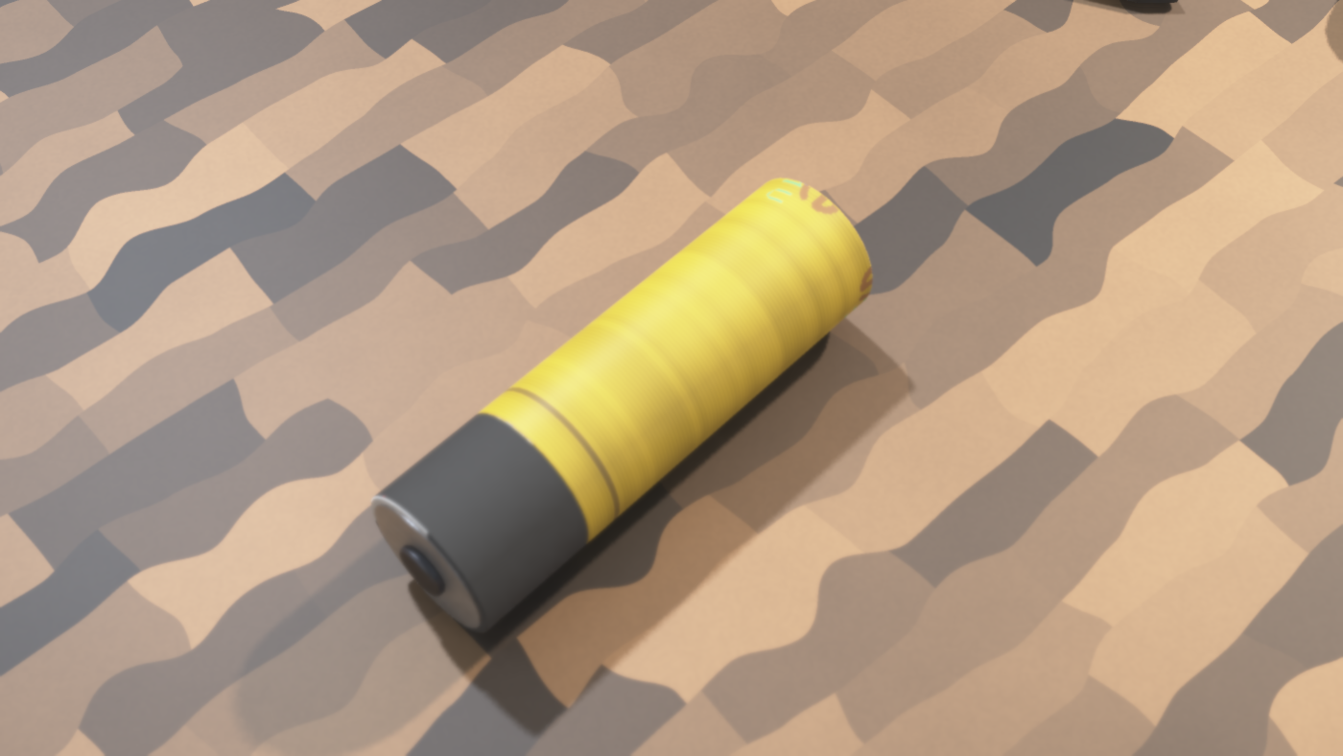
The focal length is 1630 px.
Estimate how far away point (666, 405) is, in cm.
19.9
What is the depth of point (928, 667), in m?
0.20
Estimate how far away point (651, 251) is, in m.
0.24
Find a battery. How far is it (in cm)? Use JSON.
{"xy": [623, 402], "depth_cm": 19.7}
